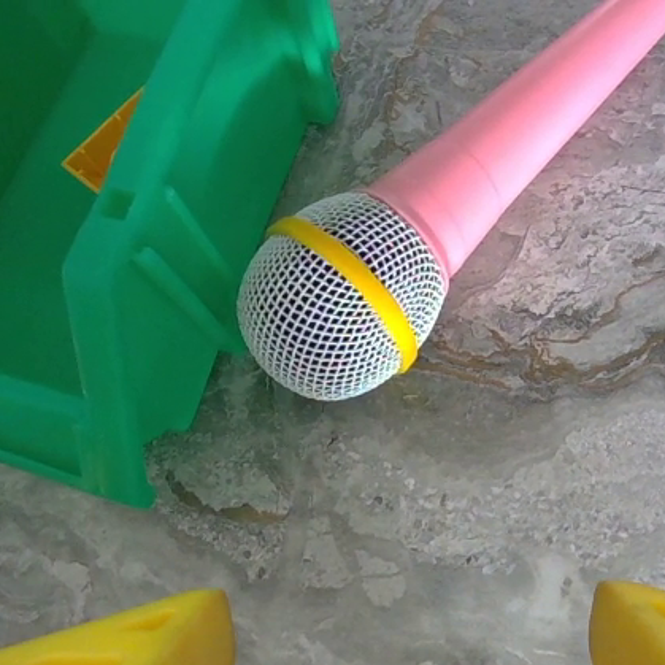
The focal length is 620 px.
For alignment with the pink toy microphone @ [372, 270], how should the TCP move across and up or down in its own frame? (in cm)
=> left 0.9 and up 3.2
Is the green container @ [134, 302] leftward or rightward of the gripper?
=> left
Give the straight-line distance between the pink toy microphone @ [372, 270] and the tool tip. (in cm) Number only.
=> 8.4
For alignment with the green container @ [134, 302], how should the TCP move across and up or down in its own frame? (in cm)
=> left 5.8 and up 3.1
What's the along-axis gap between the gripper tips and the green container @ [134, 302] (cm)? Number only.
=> 5.7
